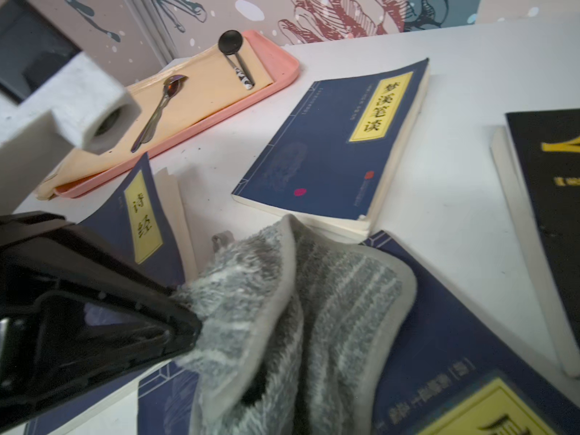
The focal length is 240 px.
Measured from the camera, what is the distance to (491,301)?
0.120m

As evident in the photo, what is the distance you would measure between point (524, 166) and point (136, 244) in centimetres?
25.8

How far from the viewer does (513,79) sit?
8.86 inches

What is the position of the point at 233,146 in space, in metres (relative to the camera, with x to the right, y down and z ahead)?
(-0.064, -0.073, 0.272)

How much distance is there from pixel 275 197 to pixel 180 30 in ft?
1.954

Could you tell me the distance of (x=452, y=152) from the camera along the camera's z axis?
18.7cm

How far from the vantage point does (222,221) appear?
0.206 m

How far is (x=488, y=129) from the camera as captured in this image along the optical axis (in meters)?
0.192

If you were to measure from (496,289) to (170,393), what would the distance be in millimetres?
172

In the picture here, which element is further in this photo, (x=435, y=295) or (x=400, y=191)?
(x=400, y=191)

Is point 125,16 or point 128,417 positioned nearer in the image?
point 128,417

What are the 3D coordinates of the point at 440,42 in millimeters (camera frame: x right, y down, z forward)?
(170, -185, 305)

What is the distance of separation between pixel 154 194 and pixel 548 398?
0.838ft

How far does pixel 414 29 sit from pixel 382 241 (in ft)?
1.128

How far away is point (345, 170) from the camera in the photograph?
0.618 feet

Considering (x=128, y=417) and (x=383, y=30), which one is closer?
(x=128, y=417)

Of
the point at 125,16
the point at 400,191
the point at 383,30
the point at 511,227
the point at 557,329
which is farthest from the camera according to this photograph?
the point at 125,16

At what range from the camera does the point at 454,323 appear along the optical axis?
4.44 inches

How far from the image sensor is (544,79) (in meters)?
0.214

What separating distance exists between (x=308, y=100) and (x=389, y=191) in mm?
150

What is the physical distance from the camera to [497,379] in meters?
0.098

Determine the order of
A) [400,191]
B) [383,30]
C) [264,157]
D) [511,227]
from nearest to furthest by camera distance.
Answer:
[511,227]
[400,191]
[264,157]
[383,30]

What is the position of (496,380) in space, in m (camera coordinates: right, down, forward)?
(0.079, 0.059, 0.098)
